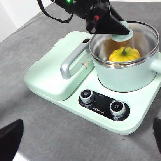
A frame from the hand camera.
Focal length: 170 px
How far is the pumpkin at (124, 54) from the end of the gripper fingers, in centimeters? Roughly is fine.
34 centimeters

